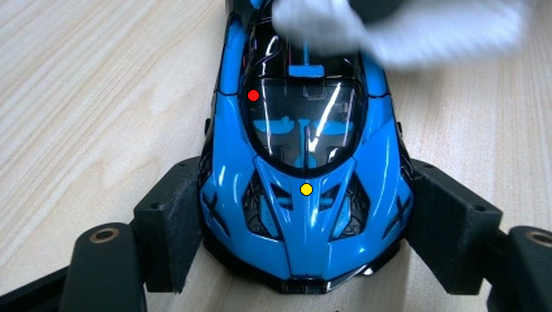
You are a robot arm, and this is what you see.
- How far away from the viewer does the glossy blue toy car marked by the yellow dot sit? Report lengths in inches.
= 3.1
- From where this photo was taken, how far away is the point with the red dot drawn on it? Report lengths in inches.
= 3.5
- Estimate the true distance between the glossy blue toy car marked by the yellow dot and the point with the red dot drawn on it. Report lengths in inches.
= 1.3
